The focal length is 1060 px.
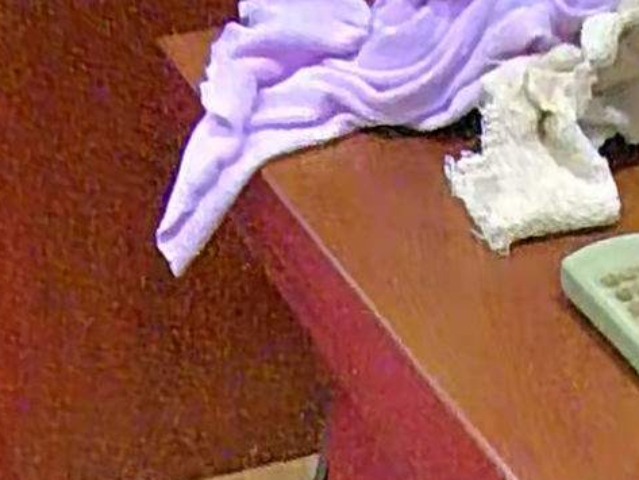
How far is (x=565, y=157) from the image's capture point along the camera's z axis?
425 millimetres

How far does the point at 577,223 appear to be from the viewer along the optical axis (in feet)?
1.35

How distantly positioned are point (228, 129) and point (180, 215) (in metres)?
0.04

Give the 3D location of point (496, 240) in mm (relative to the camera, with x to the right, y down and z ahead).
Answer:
(69, 0, 410)

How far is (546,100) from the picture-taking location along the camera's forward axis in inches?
16.62

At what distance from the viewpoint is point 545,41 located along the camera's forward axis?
1.459 feet

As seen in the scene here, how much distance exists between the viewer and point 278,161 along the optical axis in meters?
0.46

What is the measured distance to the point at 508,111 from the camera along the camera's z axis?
1.362 ft

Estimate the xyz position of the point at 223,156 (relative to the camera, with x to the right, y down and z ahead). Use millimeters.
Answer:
(-40, -35, 450)

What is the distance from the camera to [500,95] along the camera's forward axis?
0.42 m

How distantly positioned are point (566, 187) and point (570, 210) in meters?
0.01

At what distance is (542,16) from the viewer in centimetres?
42.9

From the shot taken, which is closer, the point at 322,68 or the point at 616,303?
the point at 616,303

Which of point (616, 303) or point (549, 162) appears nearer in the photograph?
point (616, 303)

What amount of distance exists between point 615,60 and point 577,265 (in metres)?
0.09

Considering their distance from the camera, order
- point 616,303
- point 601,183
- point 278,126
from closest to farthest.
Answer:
point 616,303 < point 601,183 < point 278,126

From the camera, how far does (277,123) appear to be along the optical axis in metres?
0.46

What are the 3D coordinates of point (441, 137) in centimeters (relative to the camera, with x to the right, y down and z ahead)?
(5.3, -4.5, 46.0)

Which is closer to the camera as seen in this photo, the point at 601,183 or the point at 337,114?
the point at 601,183

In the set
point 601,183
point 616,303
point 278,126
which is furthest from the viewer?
point 278,126

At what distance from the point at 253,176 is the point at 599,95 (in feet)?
0.49

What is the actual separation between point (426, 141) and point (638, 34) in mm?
106
